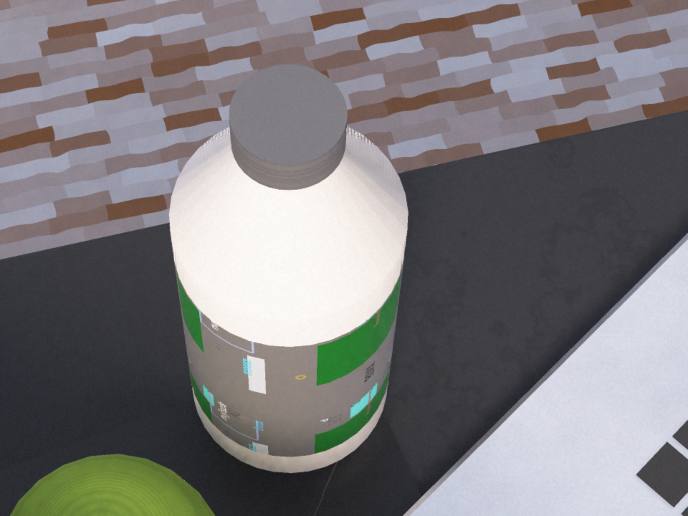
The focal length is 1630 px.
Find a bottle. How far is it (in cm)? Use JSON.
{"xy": [289, 274], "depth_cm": 43.5}
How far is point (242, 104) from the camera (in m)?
0.41
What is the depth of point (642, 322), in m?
0.56
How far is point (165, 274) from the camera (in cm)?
58.0
